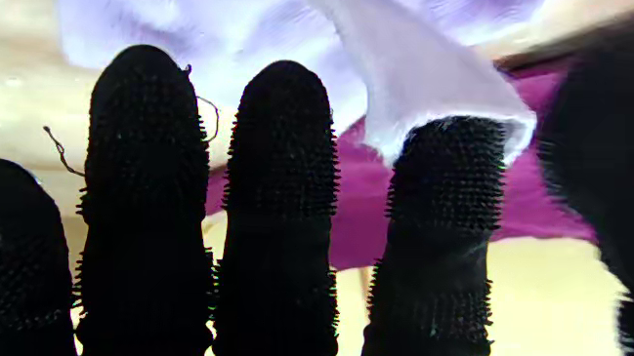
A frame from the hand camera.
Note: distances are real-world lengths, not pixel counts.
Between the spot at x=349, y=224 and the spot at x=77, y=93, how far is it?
Approximately 261 millimetres.
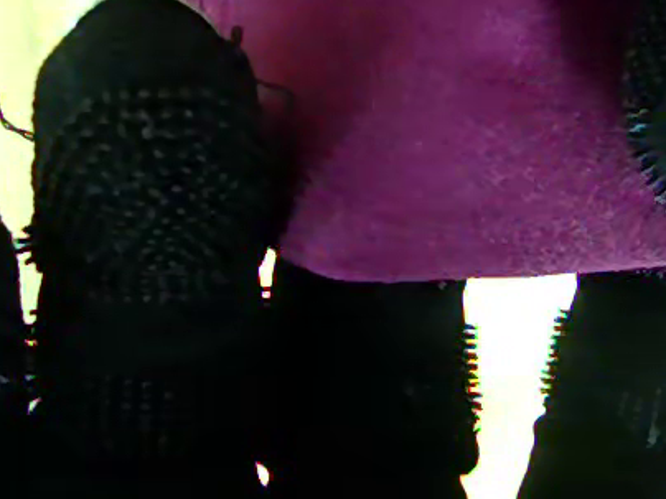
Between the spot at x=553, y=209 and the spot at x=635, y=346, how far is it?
Approximately 23 millimetres.
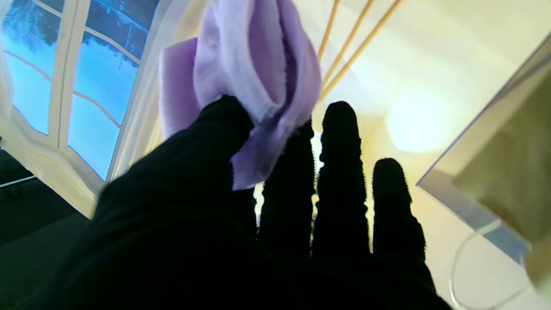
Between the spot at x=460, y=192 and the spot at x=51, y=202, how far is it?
Approximately 3781 millimetres.
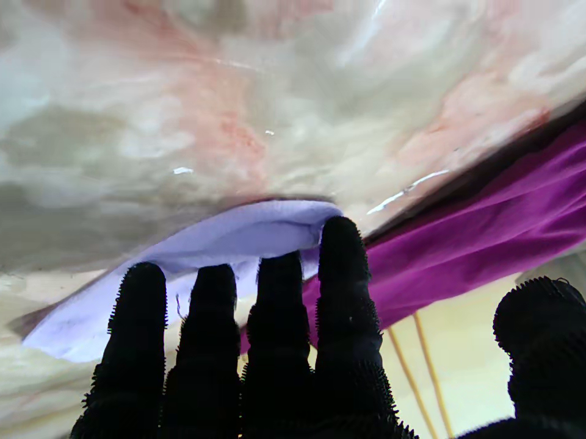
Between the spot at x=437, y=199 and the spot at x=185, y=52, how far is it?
Approximately 160 millimetres.
